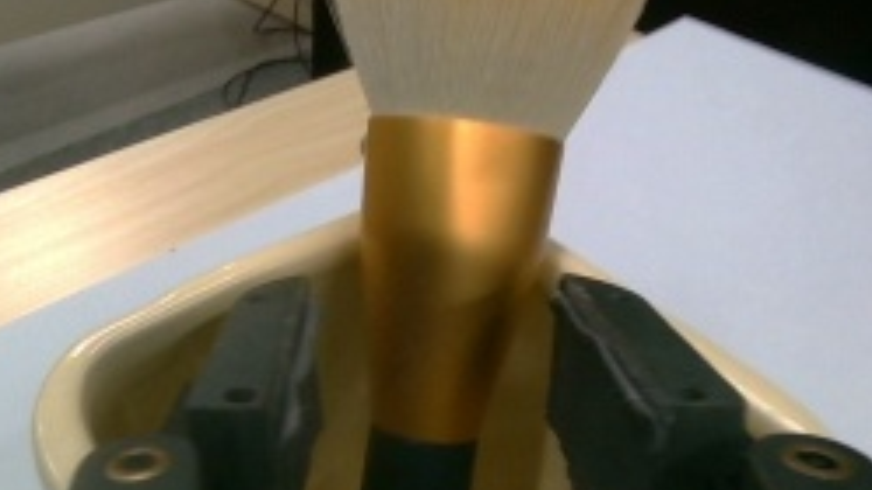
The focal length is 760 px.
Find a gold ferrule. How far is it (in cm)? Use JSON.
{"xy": [460, 176], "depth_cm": 8.4}
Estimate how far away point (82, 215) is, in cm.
32.5
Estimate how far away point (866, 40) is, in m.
0.760
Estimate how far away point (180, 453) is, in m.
0.067
